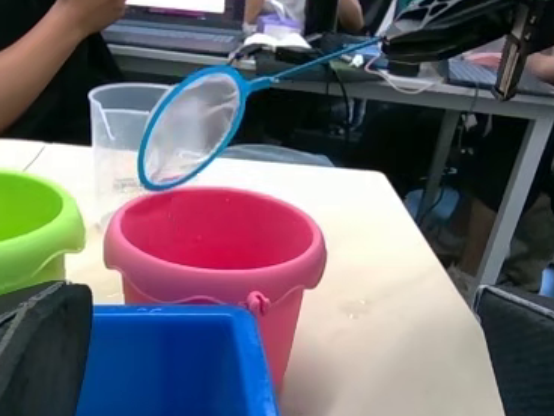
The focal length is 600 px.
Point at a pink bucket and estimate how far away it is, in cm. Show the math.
Location: (187, 246)
Edges: (125, 205), (299, 306)
Apparent span = √((299 - 125)² + (306 - 205)²) = 201 px
True span ≈ 11.2 cm
Distance = focal length × true span / apparent span = 600 × 11.2 / 201 = 33.4 cm
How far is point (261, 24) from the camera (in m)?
1.373
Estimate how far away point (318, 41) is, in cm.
132.4
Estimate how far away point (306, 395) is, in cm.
35.6
